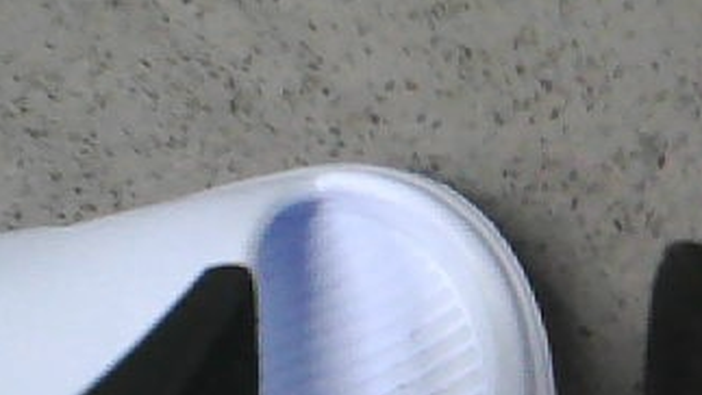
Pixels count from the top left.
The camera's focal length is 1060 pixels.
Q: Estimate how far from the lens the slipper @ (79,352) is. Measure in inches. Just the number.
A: 7.5
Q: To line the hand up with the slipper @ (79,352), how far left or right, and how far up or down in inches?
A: 2.6 to the left, 1.9 down
